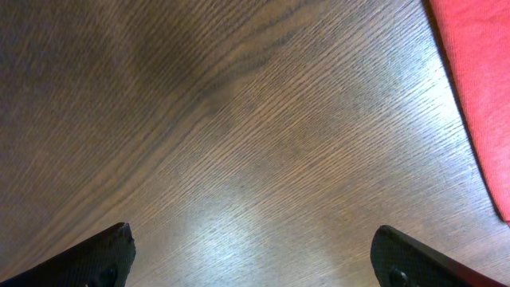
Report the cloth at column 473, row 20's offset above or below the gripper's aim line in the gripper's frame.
For the arm to point straight at the cloth at column 473, row 20, its up/down shift in the gripper's frame is 7.3 cm up.
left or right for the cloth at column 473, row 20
Compared with the jaws, the cloth at column 473, row 20 is off to the right.
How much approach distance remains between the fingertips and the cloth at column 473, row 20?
The cloth at column 473, row 20 lies ahead of the gripper tips, along the gripper axis, by 6.6 cm.
